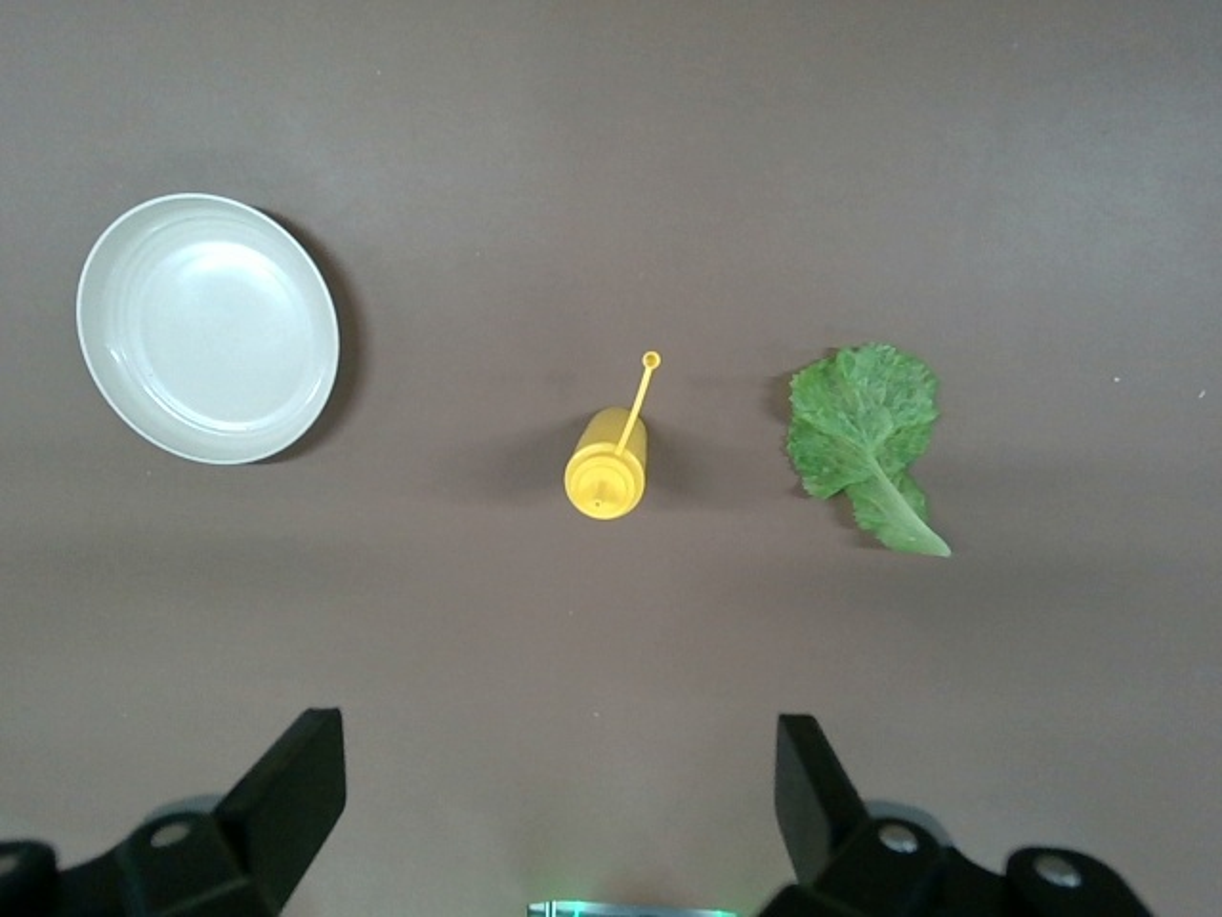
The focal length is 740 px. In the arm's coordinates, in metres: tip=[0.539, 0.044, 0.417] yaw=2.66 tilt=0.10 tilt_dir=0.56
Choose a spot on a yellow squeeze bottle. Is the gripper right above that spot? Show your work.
Yellow squeeze bottle: pixel (604, 476)
Where the gripper would land: (616, 471)
Gap right in the image ≈ -0.007 m
Gap up in the image ≈ -0.002 m
Image right, in the arm's axes = (cos(yaw), sin(yaw)) = (cos(2.66), sin(2.66)) = (-0.886, 0.463)
Image up, in the arm's axes = (-sin(yaw), cos(yaw)) = (-0.463, -0.886)
Move = gap right × image right + gap up × image up = -0.007 × (-0.886, 0.463) + (-0.002) × (-0.463, -0.886) = (0.007, -0.001) m
Target = tip + move = (0.539, 0.044) + (0.007, -0.001) = (0.546, 0.043) m
Length of the move = √(0.007² + (-0.001)²) = 0.007 m
Lined up (within 0.02 m)? 0.007 < 0.02, so yes
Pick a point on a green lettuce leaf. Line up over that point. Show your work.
Green lettuce leaf: pixel (863, 405)
Where the gripper would land: (616, 471)
Gap right in the image ≈ 0.177 m
Gap up in the image ≈ 0.019 m
Image right, in the arm's axes = (cos(yaw), sin(yaw)) = (cos(2.66), sin(2.66)) = (-0.886, 0.463)
Image up, in the arm's axes = (-sin(yaw), cos(yaw)) = (-0.463, -0.886)
Move = gap right × image right + gap up × image up = 0.177 × (-0.886, 0.463) + 0.019 × (-0.463, -0.886) = (-0.166, 0.065) m
Target = tip + move = (0.539, 0.044) + (-0.166, 0.065) = (0.373, 0.109) m
Length of the move = √((-0.166)² + 0.065²) = 0.178 m
Already lined up (within 0.02 m)? 0.178 ≥ 0.02, so no
